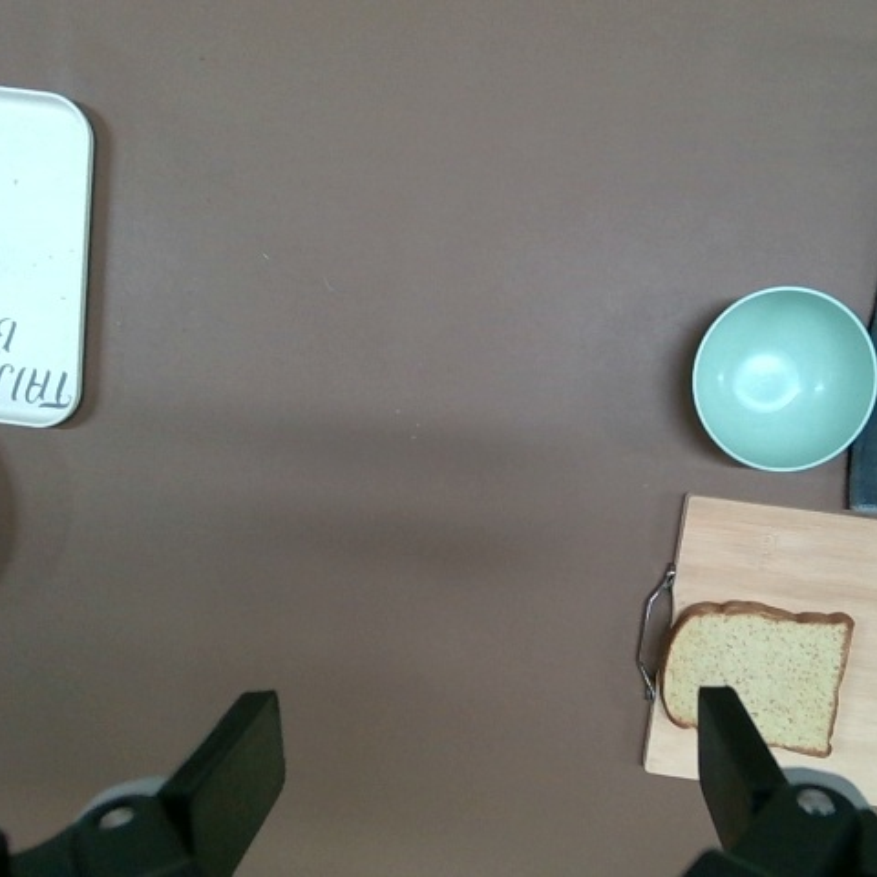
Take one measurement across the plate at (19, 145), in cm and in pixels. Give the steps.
Actual span ~ 26.6 cm
Edges: (21, 90), (21, 424)
Span in pixels = 424 - 90 = 334 px
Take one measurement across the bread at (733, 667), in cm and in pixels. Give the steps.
Actual span ~ 14.1 cm
Edges: (665, 655), (839, 686)
Span in pixels = sqrt((839 - 665)**2 + (686 - 655)**2) = 177 px
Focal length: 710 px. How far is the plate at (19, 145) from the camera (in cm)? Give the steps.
Depth = focal length * actual span / span in pixels = 710 * 26.6 / 334 = 56.5 cm
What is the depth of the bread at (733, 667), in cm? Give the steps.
Depth = focal length * actual span / span in pixels = 710 * 14.1 / 177 = 56.6 cm
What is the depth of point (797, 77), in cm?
53.4
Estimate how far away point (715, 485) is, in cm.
56.9
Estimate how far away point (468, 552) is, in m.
0.58
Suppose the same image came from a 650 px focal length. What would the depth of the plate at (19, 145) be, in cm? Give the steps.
Depth = focal length * actual span / span in pixels = 650 * 26.6 / 334 = 51.8 cm
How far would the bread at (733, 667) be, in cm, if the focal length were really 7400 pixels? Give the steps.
Depth = focal length * actual span / span in pixels = 7400 * 14.1 / 177 = 589.5 cm
